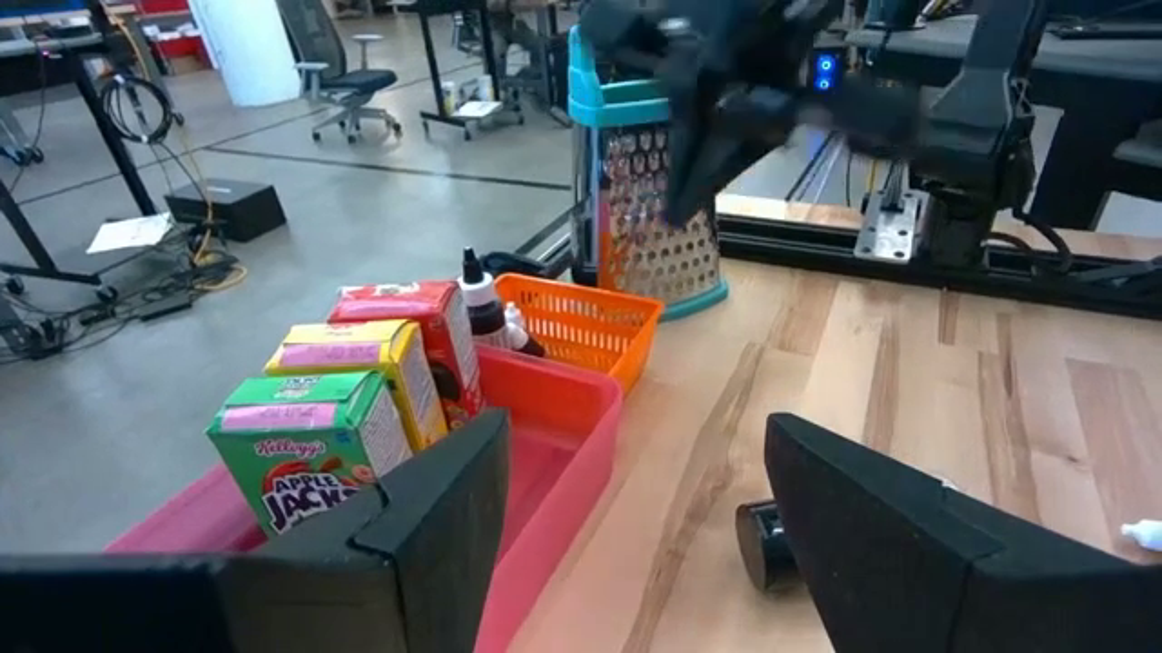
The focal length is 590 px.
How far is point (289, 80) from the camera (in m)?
4.82
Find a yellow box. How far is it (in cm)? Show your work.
Position in the image: (376, 345)
Edge pixels: (296, 325), (439, 400)
Span in pixels = √((439 − 296)² + (400 − 325)²) = 161 px
Actual span ≈ 9.0 cm
Distance = focal length × actual span ÷ span in pixels = 590 × 9.0 ÷ 161 = 33.0 cm
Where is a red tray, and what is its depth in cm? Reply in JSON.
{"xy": [558, 398], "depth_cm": 39.6}
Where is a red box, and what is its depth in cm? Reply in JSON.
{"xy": [425, 302], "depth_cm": 35.1}
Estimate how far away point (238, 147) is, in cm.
424.1
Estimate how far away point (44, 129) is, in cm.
423.5
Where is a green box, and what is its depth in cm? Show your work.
Position in the image: (309, 436)
Edge pixels: (234, 476), (386, 387)
Span in pixels = √((386 − 234)² + (476 − 387)²) = 176 px
Actual span ≈ 8.4 cm
Distance = focal length × actual span ÷ span in pixels = 590 × 8.4 ÷ 176 = 28.2 cm
